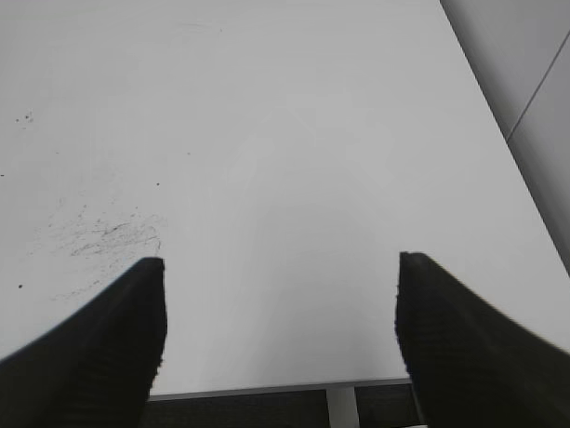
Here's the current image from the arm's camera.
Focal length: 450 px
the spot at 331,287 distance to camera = 37 cm
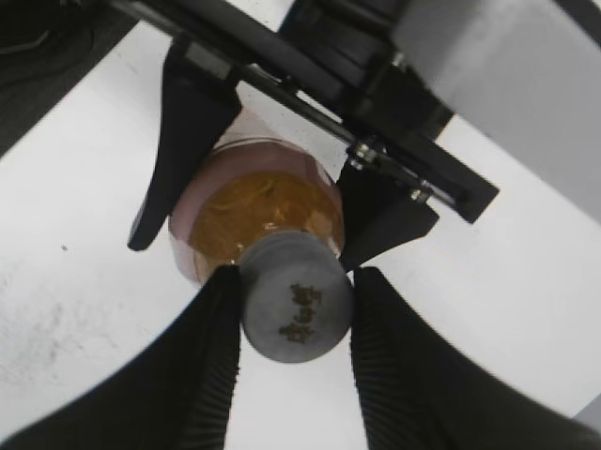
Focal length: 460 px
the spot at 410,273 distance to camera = 38 cm
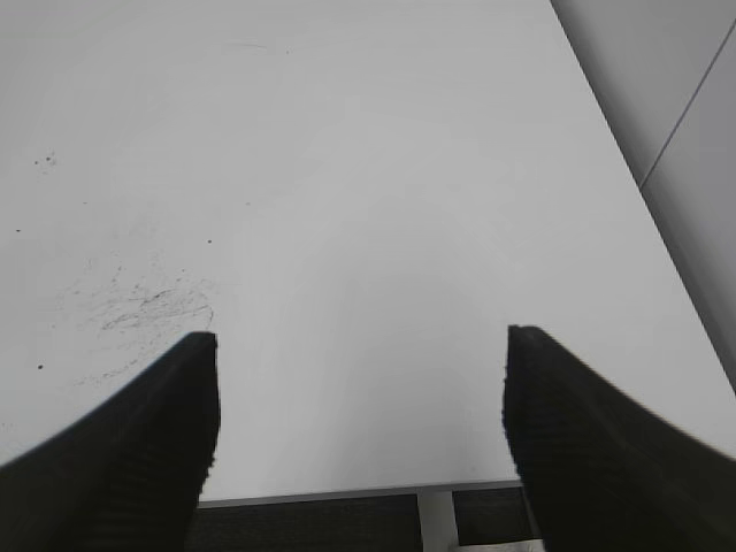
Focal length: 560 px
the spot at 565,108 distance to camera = 52 cm
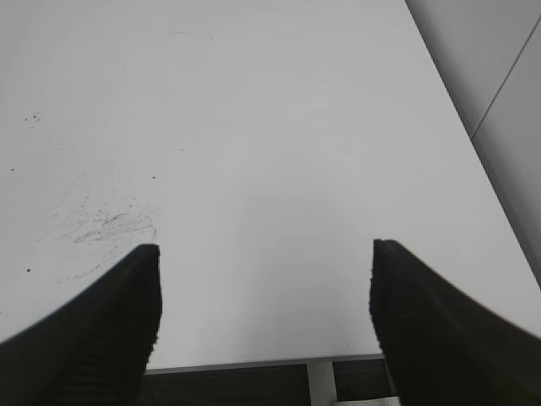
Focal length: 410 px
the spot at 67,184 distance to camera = 42 cm
